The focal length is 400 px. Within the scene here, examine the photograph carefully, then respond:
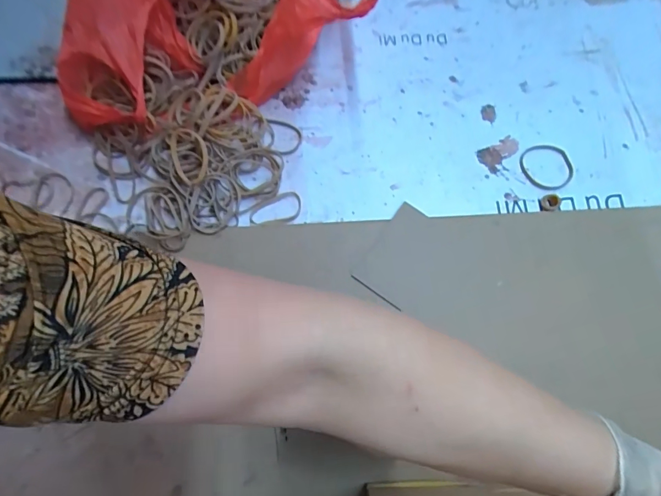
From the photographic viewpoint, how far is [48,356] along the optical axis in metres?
0.140

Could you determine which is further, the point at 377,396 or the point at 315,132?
the point at 315,132

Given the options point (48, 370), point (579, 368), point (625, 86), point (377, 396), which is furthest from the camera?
point (625, 86)

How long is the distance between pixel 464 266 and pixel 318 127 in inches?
9.43

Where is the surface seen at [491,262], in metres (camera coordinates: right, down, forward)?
(0.179, 0.016, 0.437)

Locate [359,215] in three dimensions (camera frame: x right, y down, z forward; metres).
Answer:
(0.034, -0.037, 0.461)

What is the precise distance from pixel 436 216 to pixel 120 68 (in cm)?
36.8

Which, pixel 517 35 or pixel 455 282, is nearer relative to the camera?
pixel 455 282

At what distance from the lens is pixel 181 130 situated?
446 millimetres

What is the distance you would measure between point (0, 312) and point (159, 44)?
42.0 cm

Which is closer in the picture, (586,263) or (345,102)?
(586,263)

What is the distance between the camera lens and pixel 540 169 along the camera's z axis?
475 mm

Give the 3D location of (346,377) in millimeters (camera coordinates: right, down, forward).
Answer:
(8, 63, 195)

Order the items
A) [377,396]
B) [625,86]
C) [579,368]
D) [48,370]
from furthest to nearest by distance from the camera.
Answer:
1. [625,86]
2. [579,368]
3. [377,396]
4. [48,370]

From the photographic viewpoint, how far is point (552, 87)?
0.513 meters

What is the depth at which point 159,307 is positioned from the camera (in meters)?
0.160

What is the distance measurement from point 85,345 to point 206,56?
42.2 centimetres

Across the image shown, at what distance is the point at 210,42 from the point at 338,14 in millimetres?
165

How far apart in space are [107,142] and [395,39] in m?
0.387

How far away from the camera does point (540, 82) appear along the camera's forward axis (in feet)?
1.683

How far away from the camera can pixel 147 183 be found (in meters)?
0.462

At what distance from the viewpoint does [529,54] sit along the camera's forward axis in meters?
0.535

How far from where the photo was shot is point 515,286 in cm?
43.5
